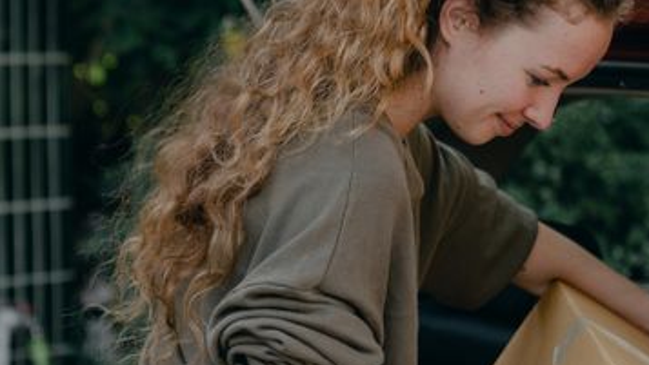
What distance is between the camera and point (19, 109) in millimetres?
5633

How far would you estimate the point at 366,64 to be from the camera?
233cm

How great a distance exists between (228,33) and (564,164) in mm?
1309

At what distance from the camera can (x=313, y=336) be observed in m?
2.16

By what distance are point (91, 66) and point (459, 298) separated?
10.0ft

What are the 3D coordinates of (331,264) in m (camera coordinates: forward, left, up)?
(2.19, -0.01, -0.09)

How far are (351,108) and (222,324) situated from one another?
0.29 m

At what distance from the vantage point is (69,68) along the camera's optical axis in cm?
575

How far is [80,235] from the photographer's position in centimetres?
585

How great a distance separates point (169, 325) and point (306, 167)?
29cm

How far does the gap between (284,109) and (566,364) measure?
61 cm

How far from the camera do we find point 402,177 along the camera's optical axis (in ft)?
7.49

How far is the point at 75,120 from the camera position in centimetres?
584

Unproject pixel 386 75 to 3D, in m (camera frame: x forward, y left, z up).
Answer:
(2.32, -0.07, 0.12)

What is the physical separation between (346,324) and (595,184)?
164 inches

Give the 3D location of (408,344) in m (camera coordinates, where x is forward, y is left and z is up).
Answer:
(2.34, -0.10, -0.19)

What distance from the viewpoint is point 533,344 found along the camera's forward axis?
2901mm

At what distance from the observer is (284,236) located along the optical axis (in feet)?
7.34
